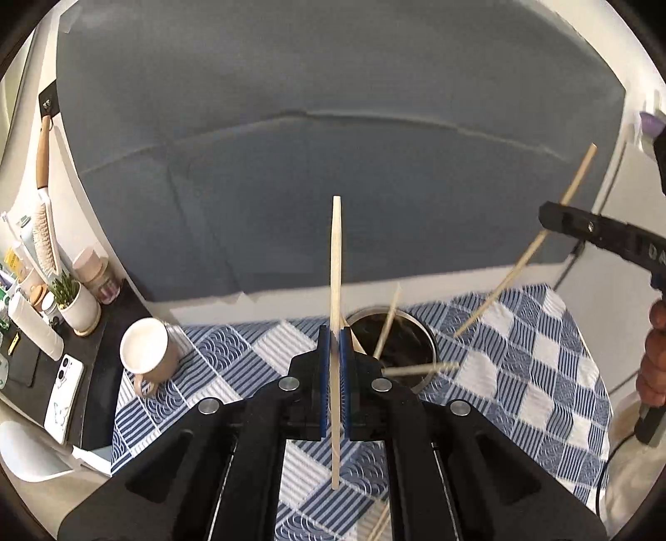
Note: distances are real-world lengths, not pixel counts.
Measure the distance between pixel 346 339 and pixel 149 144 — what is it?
34.6 cm

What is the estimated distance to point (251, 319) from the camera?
51.8 centimetres

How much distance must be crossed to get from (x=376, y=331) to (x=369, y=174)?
0.684ft

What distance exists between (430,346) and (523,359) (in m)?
0.321

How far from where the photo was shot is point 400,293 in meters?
0.491

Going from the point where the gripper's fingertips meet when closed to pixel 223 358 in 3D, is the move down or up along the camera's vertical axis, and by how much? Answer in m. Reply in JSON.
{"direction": "down", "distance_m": 0.108}

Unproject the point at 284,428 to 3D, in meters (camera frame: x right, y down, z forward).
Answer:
(-0.014, 0.047, 0.065)

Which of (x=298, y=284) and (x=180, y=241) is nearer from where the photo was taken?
(x=180, y=241)

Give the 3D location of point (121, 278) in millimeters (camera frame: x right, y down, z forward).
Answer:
(-422, 13, 386)

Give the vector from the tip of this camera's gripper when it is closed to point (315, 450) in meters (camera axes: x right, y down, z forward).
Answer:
(-0.022, 0.207, 0.155)

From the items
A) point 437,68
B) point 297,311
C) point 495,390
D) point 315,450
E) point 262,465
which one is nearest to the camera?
point 262,465

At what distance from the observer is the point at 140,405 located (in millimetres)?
291

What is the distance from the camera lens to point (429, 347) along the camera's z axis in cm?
23.5

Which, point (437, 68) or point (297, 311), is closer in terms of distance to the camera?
point (437, 68)

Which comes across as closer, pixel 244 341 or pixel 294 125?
pixel 294 125

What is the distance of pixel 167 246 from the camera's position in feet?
1.197

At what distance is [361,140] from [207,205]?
231 mm

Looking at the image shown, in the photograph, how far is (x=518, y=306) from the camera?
1.482 ft

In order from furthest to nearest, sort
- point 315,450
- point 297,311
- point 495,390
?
point 297,311 → point 495,390 → point 315,450

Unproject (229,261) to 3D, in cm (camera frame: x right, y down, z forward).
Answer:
(-17.3, -1.7, 40.9)

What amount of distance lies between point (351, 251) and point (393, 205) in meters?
0.107

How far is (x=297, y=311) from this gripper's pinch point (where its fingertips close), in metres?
0.389

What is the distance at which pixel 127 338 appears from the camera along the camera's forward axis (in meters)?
0.307

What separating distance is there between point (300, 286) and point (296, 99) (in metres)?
0.323

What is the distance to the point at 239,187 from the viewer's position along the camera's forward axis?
0.318m

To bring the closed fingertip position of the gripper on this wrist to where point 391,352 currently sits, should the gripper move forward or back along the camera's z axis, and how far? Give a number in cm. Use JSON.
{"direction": "forward", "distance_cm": 14.0}

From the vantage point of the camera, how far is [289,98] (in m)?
0.244
